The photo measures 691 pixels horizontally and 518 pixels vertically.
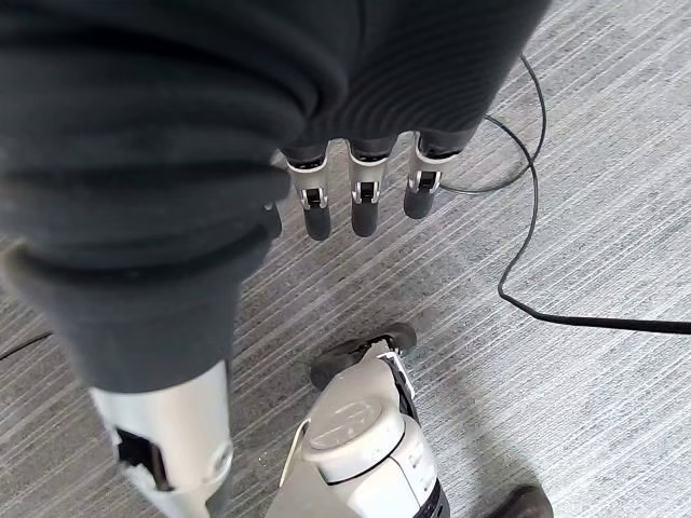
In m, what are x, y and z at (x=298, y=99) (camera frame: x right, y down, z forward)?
(-0.006, -0.036, 0.068)

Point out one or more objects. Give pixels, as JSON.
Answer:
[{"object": "grey striped floor", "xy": [606, 433]}]

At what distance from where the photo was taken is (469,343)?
0.583 meters

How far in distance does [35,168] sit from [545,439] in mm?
730

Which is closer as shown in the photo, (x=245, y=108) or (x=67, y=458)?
(x=245, y=108)

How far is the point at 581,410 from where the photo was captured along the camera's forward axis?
57.1 centimetres

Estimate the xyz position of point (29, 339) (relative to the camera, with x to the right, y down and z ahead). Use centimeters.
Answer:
(-55.9, 11.7, 63.5)

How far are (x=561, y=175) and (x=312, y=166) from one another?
58.4 centimetres

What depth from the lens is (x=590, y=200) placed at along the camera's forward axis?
0.566 meters

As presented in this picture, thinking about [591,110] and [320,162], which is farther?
[591,110]

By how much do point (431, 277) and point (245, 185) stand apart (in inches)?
22.01

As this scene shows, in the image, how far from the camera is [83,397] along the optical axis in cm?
63.0

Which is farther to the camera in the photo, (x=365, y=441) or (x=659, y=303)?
(x=659, y=303)

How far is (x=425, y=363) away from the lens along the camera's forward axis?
0.589 meters

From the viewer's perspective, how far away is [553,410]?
22.60 inches

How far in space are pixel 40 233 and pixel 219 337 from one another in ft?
0.100

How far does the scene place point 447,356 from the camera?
586mm

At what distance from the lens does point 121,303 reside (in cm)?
5.0
